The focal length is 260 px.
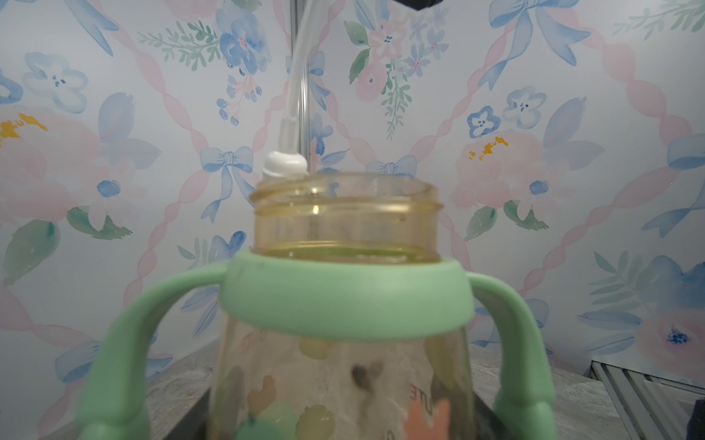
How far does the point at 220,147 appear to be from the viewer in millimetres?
586

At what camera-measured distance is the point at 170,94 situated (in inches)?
19.30

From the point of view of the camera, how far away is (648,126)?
1.474ft

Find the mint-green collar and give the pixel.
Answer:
(346, 300)

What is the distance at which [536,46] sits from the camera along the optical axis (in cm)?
49.6

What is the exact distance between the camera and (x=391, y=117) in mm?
631

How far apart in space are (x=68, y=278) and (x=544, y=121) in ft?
2.761

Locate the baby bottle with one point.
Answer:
(346, 215)

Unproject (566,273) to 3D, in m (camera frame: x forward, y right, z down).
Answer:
(0.519, 0.406, 0.096)

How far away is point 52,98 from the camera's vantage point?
359 mm

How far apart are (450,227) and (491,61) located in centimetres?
31.8

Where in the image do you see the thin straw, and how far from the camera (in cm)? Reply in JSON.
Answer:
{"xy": [295, 90], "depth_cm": 74.0}

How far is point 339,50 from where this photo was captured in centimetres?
66.6

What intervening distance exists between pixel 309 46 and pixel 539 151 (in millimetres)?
588

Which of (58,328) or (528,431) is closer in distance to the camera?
(528,431)

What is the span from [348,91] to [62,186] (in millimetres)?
577

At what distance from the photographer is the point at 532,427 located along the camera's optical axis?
0.068 m

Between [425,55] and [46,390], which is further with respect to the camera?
[425,55]

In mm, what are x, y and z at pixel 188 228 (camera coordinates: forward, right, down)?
(537, -348, 17)

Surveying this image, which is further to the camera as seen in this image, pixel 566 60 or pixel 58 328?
pixel 566 60
